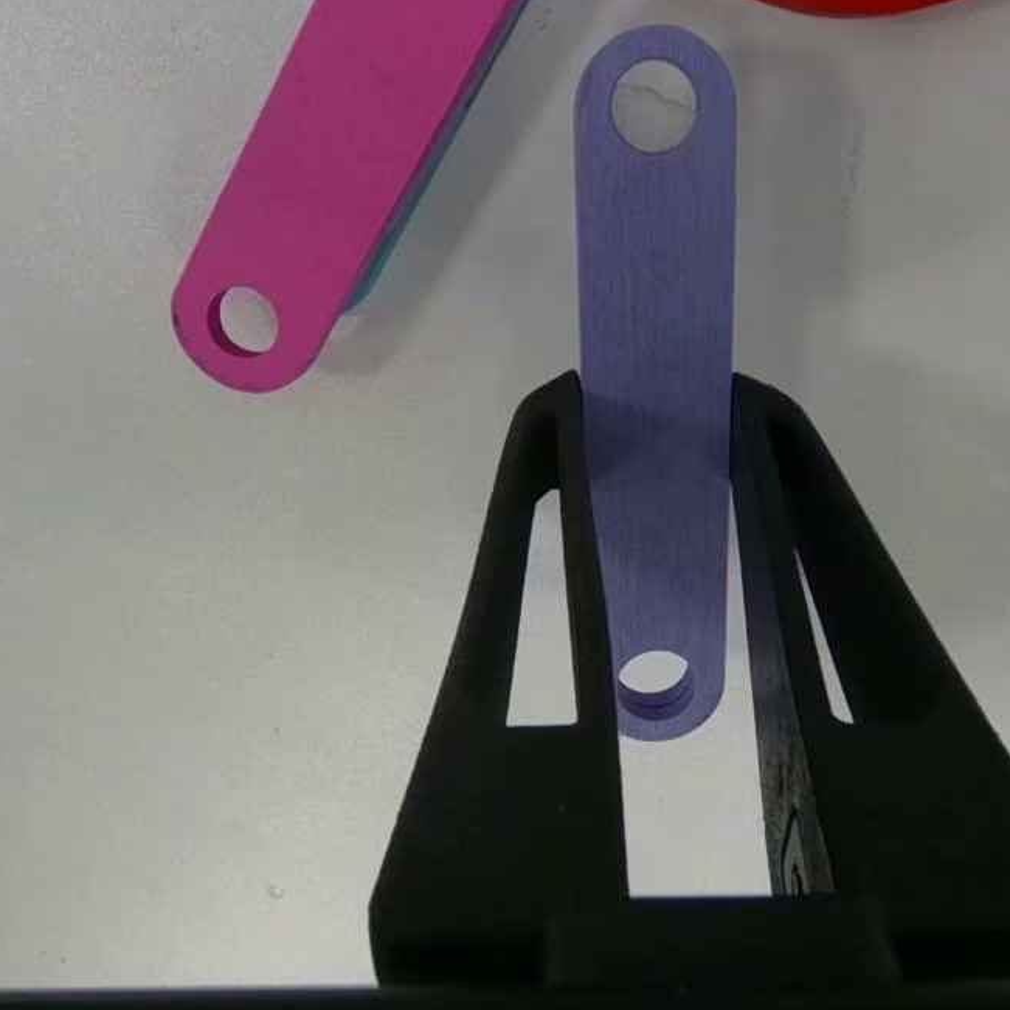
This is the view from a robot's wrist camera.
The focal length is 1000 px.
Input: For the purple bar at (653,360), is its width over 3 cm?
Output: No
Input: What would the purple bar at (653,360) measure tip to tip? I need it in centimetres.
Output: Approximately 9.1 cm
